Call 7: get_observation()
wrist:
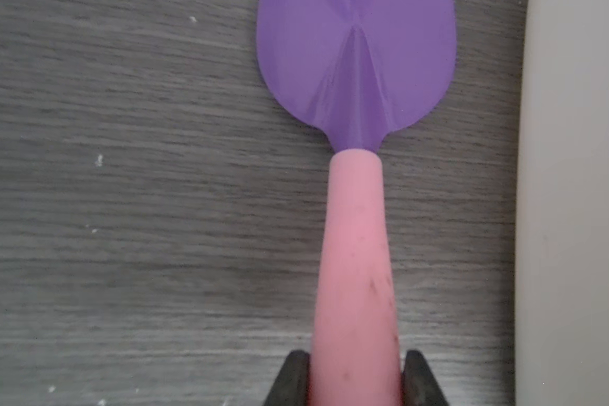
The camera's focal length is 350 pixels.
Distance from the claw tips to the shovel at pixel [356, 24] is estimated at 0.097 m.
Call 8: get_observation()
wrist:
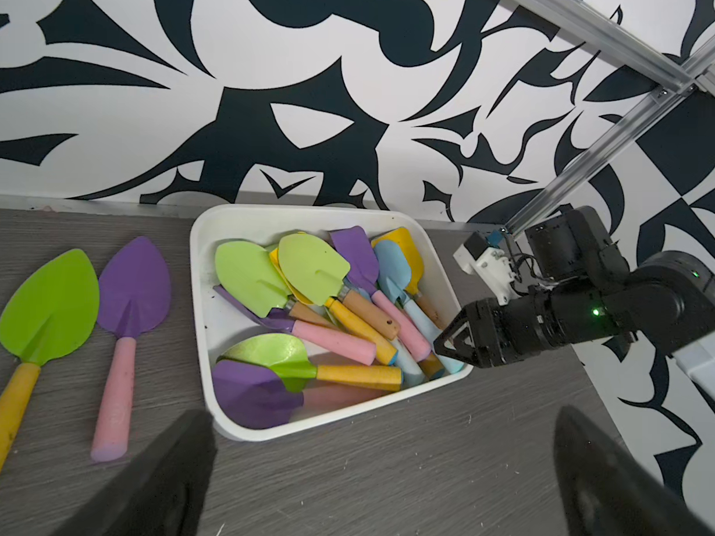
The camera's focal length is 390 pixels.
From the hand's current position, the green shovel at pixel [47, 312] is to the left.
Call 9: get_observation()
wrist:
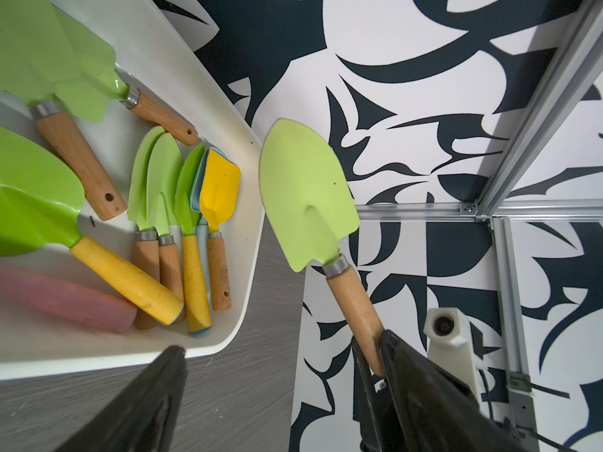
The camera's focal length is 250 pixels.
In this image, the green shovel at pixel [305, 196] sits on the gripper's right.
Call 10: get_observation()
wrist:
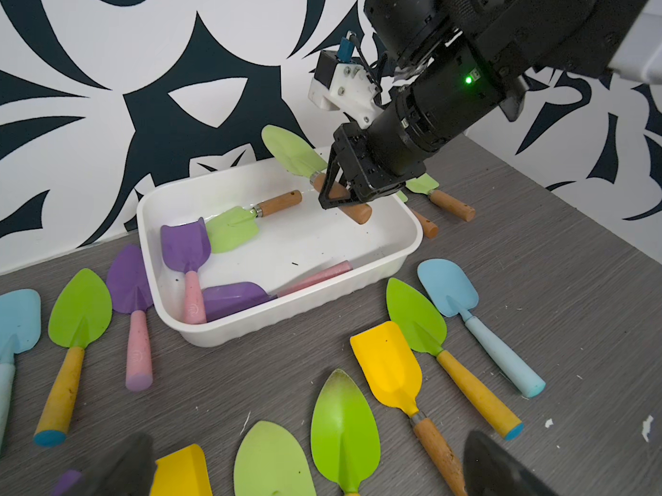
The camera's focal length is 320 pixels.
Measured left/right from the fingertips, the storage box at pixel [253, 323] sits 0.054 m to the left.
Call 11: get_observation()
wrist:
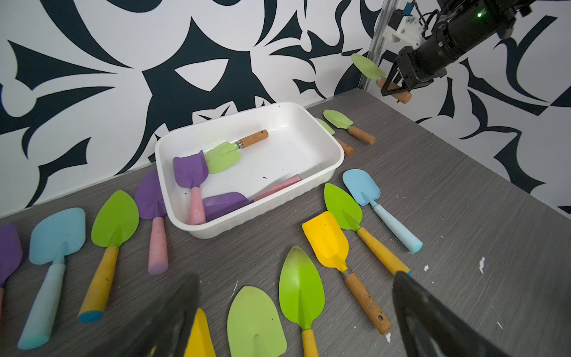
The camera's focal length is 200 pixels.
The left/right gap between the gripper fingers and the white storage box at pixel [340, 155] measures 0.105 m to the right.
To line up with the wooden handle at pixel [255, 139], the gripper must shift left.
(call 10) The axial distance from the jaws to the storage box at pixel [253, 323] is 0.238 m.
